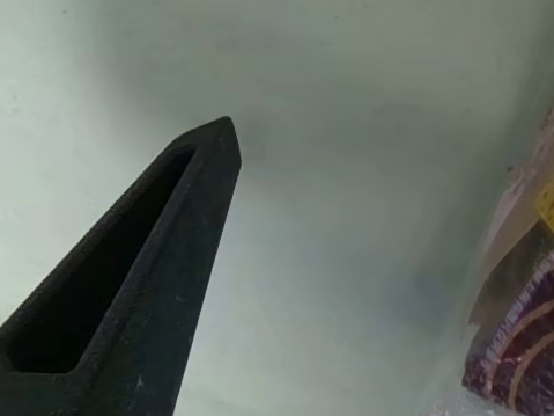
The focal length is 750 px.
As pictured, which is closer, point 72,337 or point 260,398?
point 72,337

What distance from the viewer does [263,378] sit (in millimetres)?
165

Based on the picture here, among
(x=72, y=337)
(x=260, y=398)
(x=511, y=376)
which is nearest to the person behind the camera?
(x=72, y=337)

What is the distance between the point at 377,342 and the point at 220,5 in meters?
0.07

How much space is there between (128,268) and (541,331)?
0.06 meters

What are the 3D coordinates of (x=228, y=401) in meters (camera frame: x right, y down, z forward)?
(-0.009, 0.041, 0.170)

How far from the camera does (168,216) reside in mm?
99

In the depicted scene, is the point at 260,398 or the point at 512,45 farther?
the point at 260,398

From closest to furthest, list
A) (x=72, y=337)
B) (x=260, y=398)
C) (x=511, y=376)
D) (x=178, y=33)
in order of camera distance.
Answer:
(x=72, y=337) < (x=511, y=376) < (x=178, y=33) < (x=260, y=398)

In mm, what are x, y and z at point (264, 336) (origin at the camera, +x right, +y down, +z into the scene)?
(-2, 26, 161)

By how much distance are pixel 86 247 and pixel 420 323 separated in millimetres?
78

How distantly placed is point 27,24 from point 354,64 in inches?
2.29

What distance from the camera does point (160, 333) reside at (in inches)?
3.75

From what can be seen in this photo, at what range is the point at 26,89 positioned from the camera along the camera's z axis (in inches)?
5.91

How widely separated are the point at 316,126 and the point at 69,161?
0.157 feet

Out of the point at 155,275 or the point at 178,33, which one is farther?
the point at 178,33

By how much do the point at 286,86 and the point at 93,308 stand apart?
0.202 feet

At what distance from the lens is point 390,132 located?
13.6cm

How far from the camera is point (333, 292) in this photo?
0.15 m

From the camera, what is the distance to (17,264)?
0.17 m

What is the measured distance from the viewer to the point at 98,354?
81mm

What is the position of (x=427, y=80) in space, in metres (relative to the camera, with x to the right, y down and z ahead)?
(0.027, -0.023, 0.130)

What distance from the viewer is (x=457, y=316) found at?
147 mm
